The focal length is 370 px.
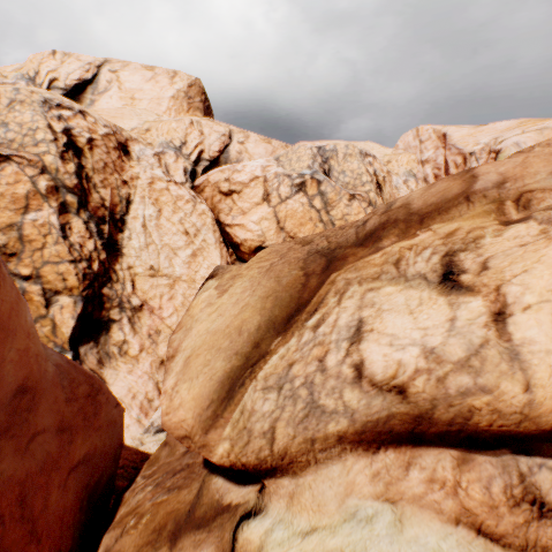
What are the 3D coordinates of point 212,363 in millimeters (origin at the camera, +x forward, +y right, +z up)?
(5876, -966, -1321)

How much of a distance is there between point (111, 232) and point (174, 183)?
7748 mm

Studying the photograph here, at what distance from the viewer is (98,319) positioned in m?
26.1

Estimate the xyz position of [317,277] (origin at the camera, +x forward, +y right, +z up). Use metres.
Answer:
(7.17, 0.82, 0.01)

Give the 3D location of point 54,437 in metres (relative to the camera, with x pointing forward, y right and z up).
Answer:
(7.30, -4.09, -2.95)

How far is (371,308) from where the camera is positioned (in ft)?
19.1

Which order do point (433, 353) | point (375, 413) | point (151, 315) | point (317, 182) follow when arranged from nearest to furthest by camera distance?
point (433, 353)
point (375, 413)
point (151, 315)
point (317, 182)

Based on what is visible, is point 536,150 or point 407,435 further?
point 536,150

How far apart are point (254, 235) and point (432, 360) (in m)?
31.0

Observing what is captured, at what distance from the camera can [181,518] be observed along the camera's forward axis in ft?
21.0

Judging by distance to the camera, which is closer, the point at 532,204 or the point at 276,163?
the point at 532,204

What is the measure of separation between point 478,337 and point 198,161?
1419 inches

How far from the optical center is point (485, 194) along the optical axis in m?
7.21

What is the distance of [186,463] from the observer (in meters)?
7.72

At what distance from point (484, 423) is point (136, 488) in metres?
7.13

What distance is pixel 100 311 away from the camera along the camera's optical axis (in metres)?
26.1

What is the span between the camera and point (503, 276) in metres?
4.12

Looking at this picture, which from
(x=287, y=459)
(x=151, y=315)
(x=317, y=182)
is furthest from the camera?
(x=317, y=182)

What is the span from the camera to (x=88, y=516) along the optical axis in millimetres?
8403

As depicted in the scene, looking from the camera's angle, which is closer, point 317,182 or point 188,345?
point 188,345

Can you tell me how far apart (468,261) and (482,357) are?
2533 millimetres

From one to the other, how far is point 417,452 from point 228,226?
31.7 meters

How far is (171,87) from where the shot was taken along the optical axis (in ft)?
201
